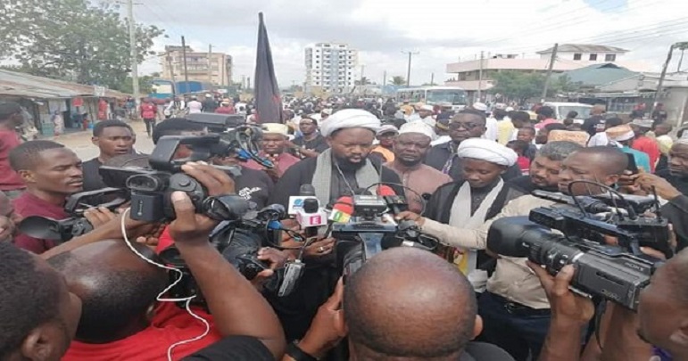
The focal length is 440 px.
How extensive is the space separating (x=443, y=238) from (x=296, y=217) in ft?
2.87

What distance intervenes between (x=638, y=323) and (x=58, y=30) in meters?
29.9

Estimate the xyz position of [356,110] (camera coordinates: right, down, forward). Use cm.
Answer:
(8, -46, 291)

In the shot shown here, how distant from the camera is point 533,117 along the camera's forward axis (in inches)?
529

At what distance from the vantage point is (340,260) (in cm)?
196

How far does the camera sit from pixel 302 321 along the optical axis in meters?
2.49

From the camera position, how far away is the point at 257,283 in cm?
157

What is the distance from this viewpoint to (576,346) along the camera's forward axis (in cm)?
137

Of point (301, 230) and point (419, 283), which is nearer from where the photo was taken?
point (419, 283)

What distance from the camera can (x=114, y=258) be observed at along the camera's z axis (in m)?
1.32

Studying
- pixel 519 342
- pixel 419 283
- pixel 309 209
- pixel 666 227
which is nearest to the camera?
pixel 419 283

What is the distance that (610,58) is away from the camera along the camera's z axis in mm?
63125

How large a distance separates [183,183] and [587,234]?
1271 mm

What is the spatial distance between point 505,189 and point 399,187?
66cm

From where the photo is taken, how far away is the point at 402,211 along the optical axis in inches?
81.0

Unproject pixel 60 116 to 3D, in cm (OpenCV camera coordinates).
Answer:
(-1144, -259, 1761)

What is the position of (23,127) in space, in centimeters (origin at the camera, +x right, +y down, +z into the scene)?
(-685, -113, 934)

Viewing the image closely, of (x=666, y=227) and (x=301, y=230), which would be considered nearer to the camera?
(x=666, y=227)

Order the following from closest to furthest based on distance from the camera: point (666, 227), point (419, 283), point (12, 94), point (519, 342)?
point (419, 283) → point (666, 227) → point (519, 342) → point (12, 94)

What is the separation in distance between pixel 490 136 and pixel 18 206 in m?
6.74

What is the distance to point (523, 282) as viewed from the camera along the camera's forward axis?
85.4 inches

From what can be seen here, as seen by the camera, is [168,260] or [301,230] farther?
[301,230]

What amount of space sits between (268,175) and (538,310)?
7.37 feet
